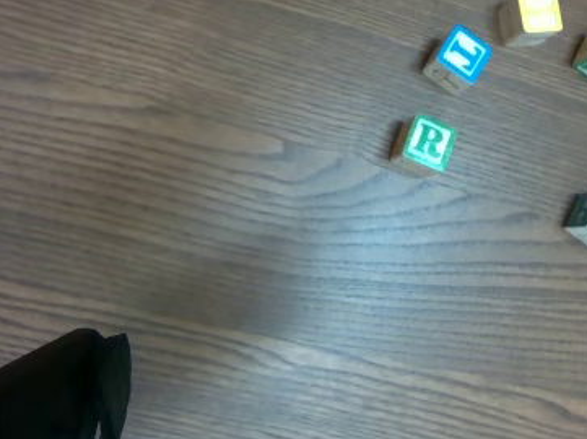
Input: Hey, are your fingertips off to the right of the blue-lettered cube at (457, 60)?
Output: nope
Input: Would the fingertips move past the blue-lettered cube at (457, 60) with the gripper advancing 20 inches?
Output: yep
Input: Would you say the green-edged cube at (421, 150) is to the left of my fingertips?
Output: nope
Input: Tell me whether the green-edged cube at (421, 150) needs to go down or up in the image to reach the blue-lettered cube at (457, 60).
Output: up
Input: Is it true that advancing the gripper 20 inches would make its fingertips overshoot the green-edged cube at (421, 150)?
Output: yep
